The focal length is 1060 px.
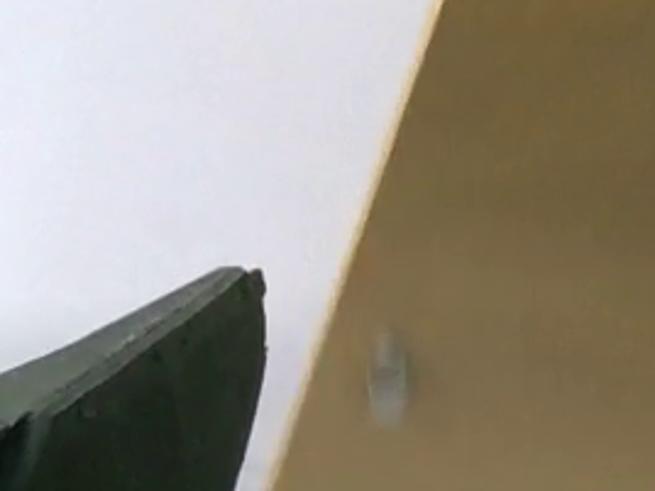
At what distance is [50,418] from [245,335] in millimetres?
50

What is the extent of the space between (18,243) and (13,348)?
6.8 cm

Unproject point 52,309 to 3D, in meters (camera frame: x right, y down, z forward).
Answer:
(-0.161, 0.037, 0.709)

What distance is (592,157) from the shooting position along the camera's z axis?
172 millimetres

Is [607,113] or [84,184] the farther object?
[84,184]

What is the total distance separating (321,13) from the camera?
2.227 feet

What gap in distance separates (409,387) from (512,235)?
4.2 centimetres

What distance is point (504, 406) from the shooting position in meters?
0.223

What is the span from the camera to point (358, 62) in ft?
2.274

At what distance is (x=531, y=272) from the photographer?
0.191 meters

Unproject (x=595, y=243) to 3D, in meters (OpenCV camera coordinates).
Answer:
(0.049, 0.000, 0.189)

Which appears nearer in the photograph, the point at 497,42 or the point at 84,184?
the point at 497,42

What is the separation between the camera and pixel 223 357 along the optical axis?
0.142 metres

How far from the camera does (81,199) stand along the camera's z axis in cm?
68.9

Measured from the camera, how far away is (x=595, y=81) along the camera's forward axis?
0.520 feet

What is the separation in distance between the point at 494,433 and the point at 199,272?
0.506 metres

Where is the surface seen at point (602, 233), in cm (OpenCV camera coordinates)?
(5.0, -0.2, 18.8)

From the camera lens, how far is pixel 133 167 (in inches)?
27.10

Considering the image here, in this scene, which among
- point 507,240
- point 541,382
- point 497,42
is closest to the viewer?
point 497,42

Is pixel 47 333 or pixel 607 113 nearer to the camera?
pixel 607 113

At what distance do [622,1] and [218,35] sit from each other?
54.2cm

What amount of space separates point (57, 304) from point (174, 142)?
4.79 inches

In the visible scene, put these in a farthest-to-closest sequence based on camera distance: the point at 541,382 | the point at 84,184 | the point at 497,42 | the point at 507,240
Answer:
the point at 84,184 → the point at 541,382 → the point at 507,240 → the point at 497,42
